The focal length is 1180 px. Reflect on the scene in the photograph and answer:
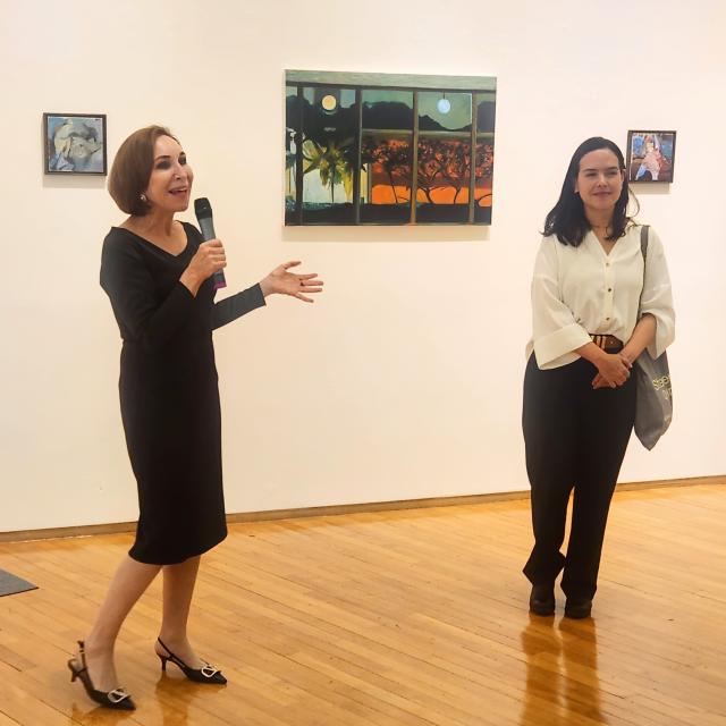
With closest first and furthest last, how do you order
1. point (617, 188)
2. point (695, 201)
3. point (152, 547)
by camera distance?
point (152, 547) < point (617, 188) < point (695, 201)

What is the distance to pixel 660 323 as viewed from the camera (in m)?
4.16

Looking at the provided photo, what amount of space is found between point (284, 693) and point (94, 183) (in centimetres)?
259

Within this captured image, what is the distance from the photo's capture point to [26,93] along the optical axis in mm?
5020

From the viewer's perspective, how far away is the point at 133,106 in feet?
17.0

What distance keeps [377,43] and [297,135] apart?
60 cm

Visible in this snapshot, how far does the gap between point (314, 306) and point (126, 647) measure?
2170 mm

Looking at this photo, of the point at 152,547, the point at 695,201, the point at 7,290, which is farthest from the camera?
the point at 695,201

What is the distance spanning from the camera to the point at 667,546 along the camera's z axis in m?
5.24

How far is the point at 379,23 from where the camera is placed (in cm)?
556

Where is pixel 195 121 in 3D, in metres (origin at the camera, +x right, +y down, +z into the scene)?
(-0.75, -1.08, 5.29)

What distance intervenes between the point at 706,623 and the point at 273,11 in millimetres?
3216

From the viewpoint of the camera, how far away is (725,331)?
6.47m

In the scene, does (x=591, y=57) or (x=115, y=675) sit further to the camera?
(x=591, y=57)

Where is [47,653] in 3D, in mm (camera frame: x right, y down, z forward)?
(-1025, 944, 3828)

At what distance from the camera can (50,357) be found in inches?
205

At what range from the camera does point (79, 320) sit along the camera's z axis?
17.1 ft

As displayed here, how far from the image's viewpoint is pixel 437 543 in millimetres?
5242

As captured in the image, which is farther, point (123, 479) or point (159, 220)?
point (123, 479)

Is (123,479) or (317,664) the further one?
(123,479)

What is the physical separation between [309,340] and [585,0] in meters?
2.23

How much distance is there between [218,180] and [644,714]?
306 cm

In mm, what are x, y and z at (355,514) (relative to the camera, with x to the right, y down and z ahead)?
(-36, 738, 5750)
